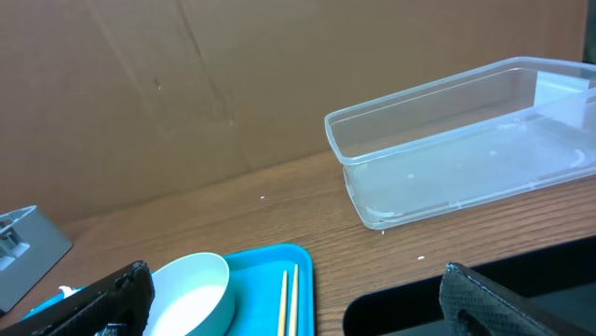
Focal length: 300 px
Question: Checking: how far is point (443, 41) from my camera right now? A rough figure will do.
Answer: Roughly 54 cm from the viewpoint.

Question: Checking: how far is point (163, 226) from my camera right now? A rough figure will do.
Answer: Roughly 57 cm from the viewpoint.

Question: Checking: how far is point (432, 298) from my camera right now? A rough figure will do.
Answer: Roughly 25 cm from the viewpoint.

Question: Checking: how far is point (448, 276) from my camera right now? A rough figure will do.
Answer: Roughly 9 cm from the viewpoint.

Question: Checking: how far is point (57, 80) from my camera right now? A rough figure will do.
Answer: Roughly 58 cm from the viewpoint.

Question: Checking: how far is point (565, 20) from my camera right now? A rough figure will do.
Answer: Roughly 53 cm from the viewpoint.

